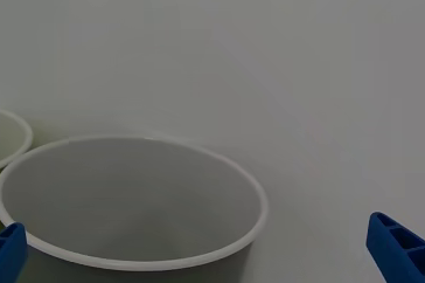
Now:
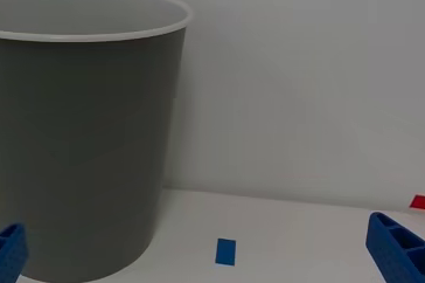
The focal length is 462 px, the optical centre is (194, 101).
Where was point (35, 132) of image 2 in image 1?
out of view
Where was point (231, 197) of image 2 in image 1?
out of view
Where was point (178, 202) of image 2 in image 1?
out of view
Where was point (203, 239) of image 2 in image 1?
out of view
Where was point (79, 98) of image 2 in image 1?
out of view
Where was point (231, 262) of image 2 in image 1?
out of view
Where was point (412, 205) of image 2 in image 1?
out of view
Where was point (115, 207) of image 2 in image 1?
out of view
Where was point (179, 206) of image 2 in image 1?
out of view
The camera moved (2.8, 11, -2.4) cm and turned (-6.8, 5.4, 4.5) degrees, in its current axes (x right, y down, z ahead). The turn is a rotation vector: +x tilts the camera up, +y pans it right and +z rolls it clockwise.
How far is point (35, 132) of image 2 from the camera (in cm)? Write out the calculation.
Match in image 1: out of view, so can't triangulate
Estimated depth ≈ 33.6 cm
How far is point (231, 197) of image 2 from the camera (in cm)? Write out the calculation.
Match in image 1: out of view, so can't triangulate
Estimated depth ≈ 55.9 cm
